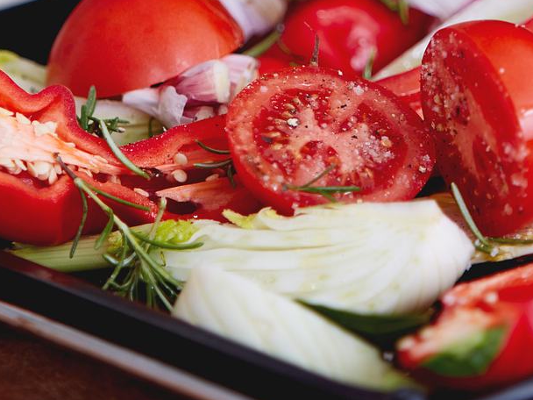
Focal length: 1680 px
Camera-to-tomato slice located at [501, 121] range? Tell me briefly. Around 48.4 cm.
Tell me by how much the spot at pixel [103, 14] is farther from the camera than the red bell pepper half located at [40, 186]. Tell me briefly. By about 8.2 cm.
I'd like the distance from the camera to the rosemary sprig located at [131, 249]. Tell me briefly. About 49.9 cm from the camera.
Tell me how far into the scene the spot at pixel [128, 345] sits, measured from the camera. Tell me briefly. About 44.8 cm.
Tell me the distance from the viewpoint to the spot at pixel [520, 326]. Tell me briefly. Estimated at 43.7 cm.
